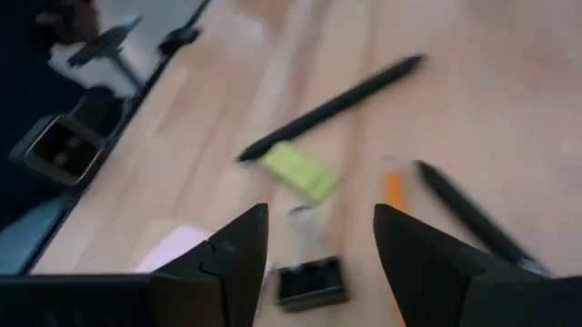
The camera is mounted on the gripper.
How far is the binder clip from where the picture was taken? Report lengths in cm. Roughly is fine. -> approx. 14 cm
Point to the green eraser. -> column 298, row 171
Could you check which is nearer to the camera, pixel column 106, row 198 or pixel column 115, row 73? -> pixel column 106, row 198
Which is closest to the camera between pixel column 401, row 37 and pixel column 348, row 265? -> pixel column 348, row 265
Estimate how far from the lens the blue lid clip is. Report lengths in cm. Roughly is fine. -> blue lid clip not visible
